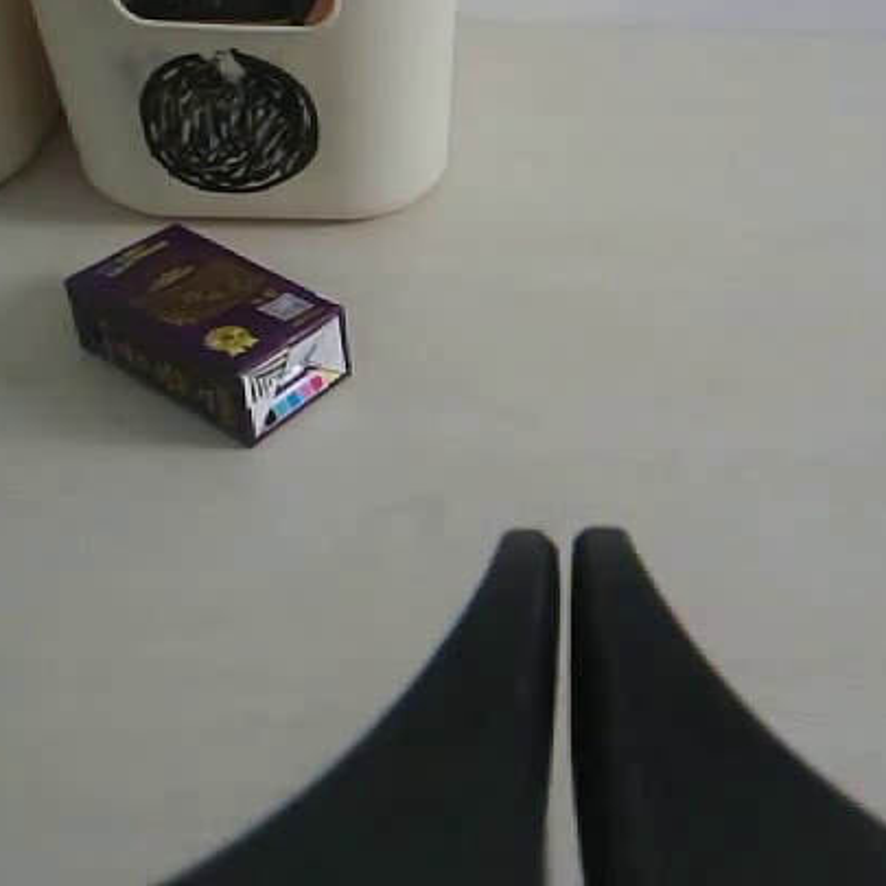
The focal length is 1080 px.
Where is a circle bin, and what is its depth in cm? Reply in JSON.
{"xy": [390, 75], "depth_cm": 43.3}
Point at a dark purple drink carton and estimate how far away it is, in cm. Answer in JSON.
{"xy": [204, 329], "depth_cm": 36.4}
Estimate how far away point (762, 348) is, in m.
0.427
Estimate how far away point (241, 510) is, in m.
0.344
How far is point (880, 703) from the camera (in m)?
0.305
